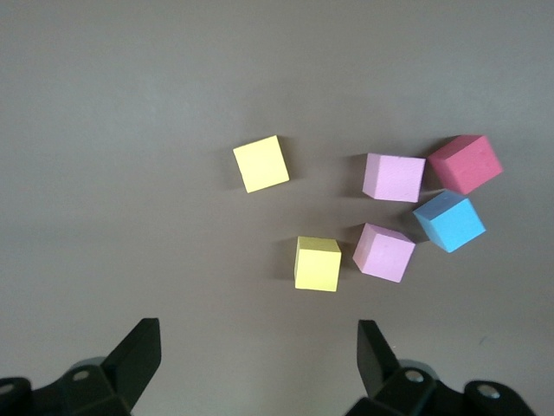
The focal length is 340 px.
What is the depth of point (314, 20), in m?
0.466
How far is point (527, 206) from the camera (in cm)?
53.3
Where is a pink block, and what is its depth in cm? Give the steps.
Pixel: (383, 251)
Opposite edges: (358, 245), (408, 261)
Size in the image = sqrt((408 - 358)**2 + (261 - 245)**2) = 52 px
Physical size ~ 7.7 cm
Distance from the camera = focal length * physical size / size in the image = 340 * 7.7 / 52 = 50.3 cm
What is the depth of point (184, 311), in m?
0.570
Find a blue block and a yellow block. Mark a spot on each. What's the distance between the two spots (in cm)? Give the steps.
Blue block: at (448, 218), depth ~ 47.1 cm
Yellow block: at (260, 160), depth ~ 45.2 cm
Gap across the image ~ 27.5 cm
Depth gap = 47.1 - 45.2 = 1.9 cm
Total distance = sqrt(gap across the image**2 + depth gap**2) = sqrt(27.5**2 + 1.9**2) = 27.6 cm
